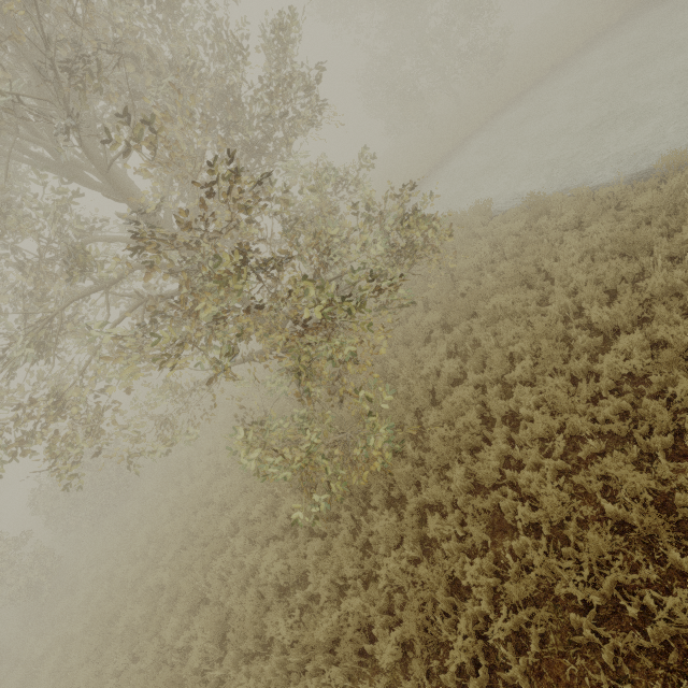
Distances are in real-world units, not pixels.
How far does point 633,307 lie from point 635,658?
18.1ft

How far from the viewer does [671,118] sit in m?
11.2

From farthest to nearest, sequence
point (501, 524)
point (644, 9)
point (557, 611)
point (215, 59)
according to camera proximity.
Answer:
1. point (644, 9)
2. point (215, 59)
3. point (501, 524)
4. point (557, 611)

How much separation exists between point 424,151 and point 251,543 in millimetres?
29280

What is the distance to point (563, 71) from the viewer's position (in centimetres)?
2077

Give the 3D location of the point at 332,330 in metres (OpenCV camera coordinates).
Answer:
(-0.19, -0.23, 5.86)

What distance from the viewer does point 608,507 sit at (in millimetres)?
4855

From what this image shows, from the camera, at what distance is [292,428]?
245 inches

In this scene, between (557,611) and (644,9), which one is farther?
(644,9)

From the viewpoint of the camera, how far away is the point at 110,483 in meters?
16.3

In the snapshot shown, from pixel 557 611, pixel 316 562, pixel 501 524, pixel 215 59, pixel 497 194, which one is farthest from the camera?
pixel 497 194

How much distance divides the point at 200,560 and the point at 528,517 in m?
8.71

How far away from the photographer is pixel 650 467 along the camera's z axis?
5.11 metres

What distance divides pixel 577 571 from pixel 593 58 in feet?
85.5

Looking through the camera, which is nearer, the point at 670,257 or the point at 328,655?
the point at 328,655

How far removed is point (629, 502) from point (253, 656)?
7554 millimetres

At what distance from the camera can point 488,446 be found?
655 cm

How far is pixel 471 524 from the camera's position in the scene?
19.3 feet

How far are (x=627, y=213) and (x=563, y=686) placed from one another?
985cm

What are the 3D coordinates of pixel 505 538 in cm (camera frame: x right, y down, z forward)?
(261, 313, 555)

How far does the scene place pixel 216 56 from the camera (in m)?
8.00

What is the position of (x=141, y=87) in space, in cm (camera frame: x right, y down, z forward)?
(-559, -707, 949)
